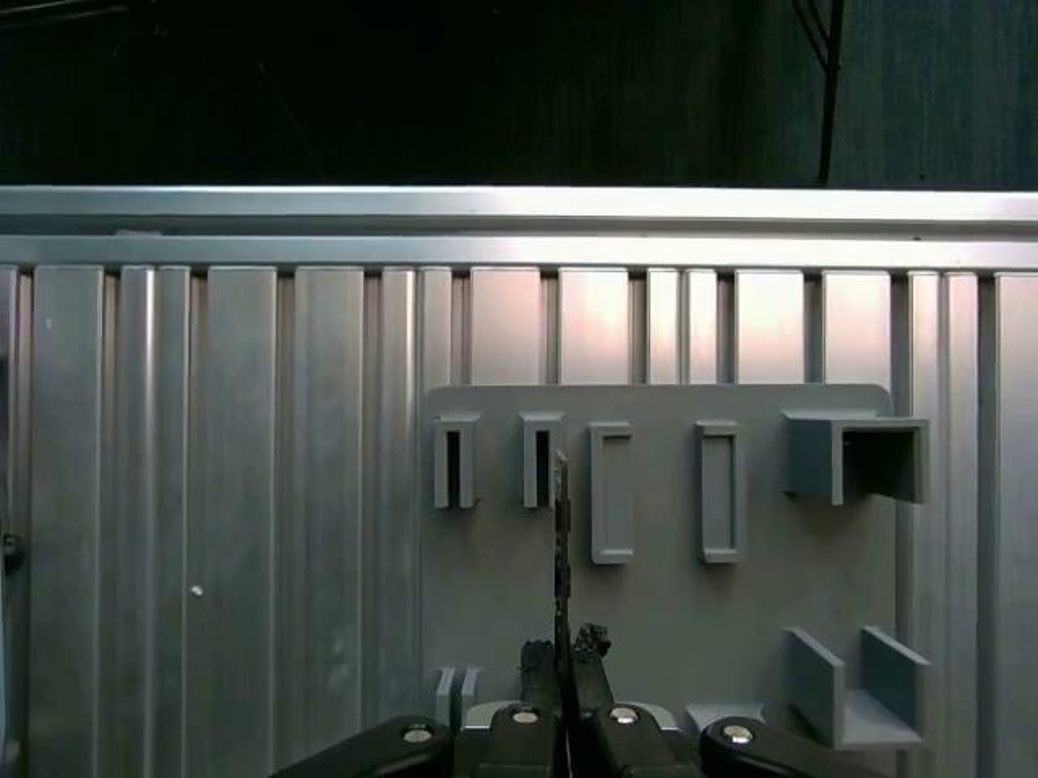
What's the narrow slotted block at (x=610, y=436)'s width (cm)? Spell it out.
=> Two centimetres.
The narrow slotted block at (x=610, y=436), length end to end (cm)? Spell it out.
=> Six centimetres.
